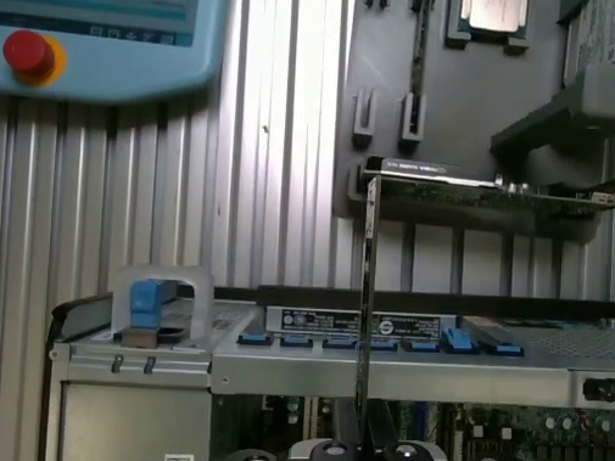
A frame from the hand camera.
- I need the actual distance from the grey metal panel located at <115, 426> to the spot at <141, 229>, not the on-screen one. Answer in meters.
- 0.195 meters.
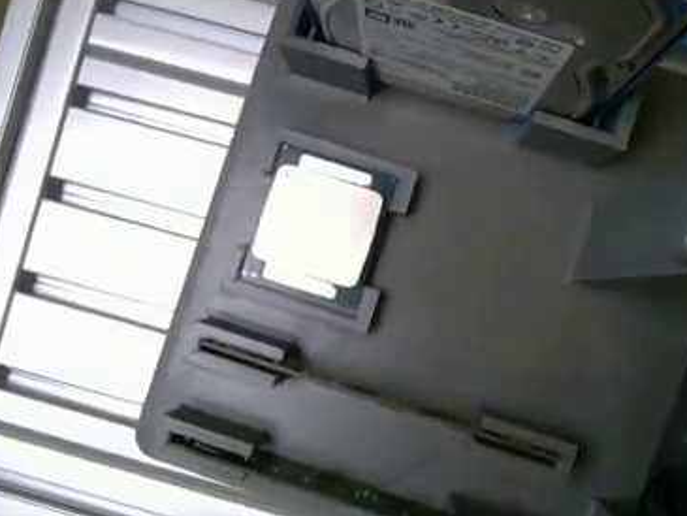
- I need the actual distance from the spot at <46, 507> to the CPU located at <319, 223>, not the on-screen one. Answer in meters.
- 0.162 meters.
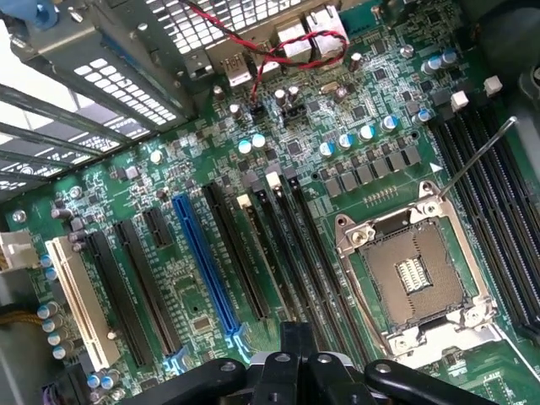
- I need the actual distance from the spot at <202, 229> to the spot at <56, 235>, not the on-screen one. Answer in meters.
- 0.097 meters.
